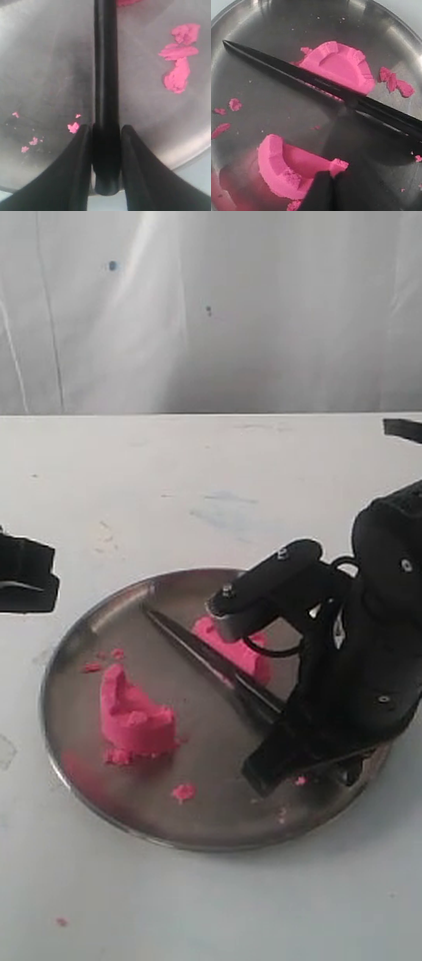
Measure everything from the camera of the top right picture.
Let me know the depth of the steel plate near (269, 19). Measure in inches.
12.2 in

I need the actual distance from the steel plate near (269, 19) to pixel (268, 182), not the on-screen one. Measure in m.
0.149 m

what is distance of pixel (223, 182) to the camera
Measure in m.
0.243 m

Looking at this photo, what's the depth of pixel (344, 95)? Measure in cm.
26.7 cm

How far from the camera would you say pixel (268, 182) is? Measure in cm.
25.0 cm

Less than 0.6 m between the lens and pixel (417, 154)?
yes

